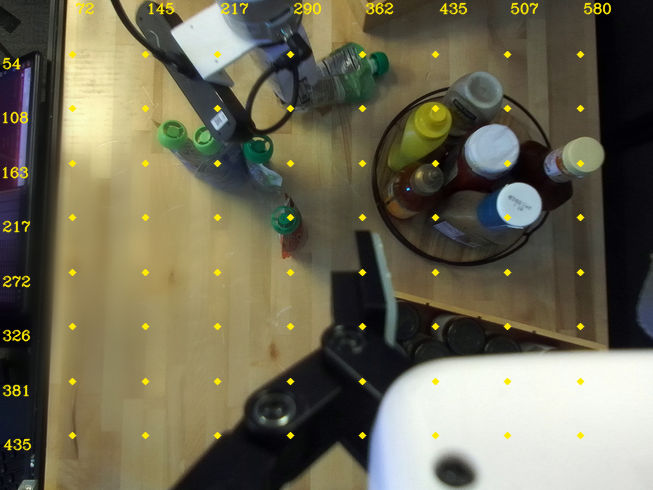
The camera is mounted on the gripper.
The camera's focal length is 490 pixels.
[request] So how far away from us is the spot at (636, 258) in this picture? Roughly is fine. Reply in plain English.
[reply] Close to 86 cm.
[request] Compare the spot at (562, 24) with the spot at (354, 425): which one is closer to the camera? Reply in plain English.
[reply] The spot at (354, 425) is the nearer one.
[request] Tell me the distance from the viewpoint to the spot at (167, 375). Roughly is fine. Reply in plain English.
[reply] It's about 66 cm away.
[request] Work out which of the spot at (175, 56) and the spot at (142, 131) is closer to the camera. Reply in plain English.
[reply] Closer: the spot at (175, 56)
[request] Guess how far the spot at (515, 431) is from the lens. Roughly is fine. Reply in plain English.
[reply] 8 cm.
